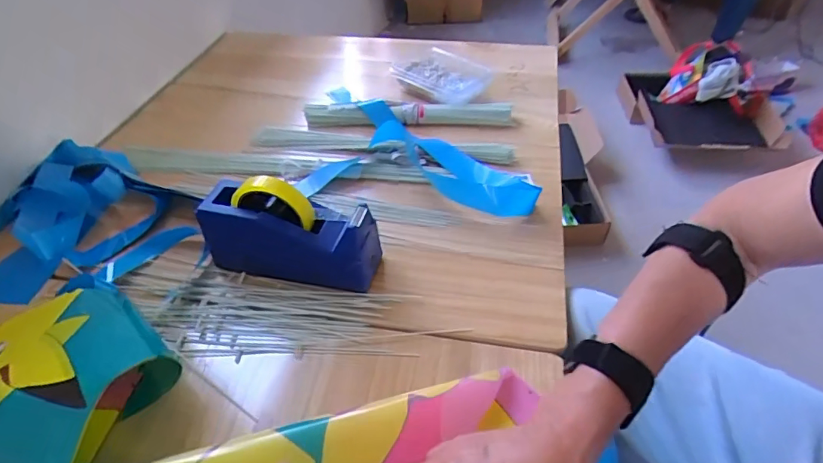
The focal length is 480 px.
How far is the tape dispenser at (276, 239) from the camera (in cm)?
57.0
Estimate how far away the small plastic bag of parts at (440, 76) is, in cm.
91.1
